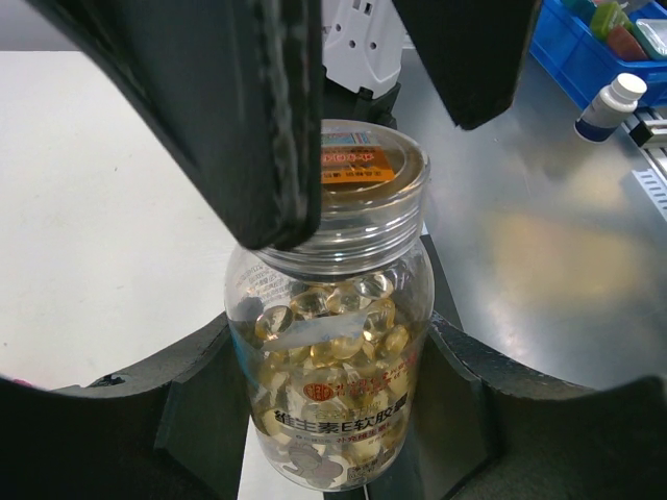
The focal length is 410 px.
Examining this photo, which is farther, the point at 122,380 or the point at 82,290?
the point at 82,290

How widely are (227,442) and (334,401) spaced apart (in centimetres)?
2.9

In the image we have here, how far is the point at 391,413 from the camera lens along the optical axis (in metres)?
0.11

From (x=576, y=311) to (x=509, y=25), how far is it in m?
0.44

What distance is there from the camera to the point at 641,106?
65.9cm

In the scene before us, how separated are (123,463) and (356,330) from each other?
49mm

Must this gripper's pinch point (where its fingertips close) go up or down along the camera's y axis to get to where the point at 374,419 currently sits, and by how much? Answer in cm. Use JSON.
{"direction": "down", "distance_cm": 2.6}

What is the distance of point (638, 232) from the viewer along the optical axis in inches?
20.54

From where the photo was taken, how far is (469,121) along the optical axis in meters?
0.10

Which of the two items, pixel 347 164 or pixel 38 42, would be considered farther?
pixel 38 42

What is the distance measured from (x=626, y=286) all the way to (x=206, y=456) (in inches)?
21.09

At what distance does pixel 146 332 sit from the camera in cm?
37.4

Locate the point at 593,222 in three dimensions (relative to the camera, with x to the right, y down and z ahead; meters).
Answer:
(0.330, -0.044, 0.520)

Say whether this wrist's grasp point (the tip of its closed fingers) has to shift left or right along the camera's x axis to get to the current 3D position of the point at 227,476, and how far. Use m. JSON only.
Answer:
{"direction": "left", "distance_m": 0.026}

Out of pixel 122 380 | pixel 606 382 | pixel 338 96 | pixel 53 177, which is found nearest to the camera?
pixel 122 380

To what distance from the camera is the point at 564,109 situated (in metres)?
0.63

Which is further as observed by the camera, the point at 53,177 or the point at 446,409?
the point at 53,177

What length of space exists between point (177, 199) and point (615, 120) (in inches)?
23.26

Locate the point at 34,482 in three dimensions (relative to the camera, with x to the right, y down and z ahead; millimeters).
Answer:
(-32, 24, 43)

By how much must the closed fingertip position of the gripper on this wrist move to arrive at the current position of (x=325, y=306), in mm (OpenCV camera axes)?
(-1, -6, -62)

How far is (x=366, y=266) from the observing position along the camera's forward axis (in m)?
0.08

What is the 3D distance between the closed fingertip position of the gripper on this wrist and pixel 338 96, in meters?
0.27

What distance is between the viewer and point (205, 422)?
3.35 inches

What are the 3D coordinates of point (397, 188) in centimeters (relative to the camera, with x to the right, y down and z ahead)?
(1.2, -1.3, 8.0)

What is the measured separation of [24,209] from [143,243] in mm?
130

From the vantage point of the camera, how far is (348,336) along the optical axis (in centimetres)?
9.0

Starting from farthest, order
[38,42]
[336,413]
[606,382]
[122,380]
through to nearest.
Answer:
1. [38,42]
2. [606,382]
3. [336,413]
4. [122,380]
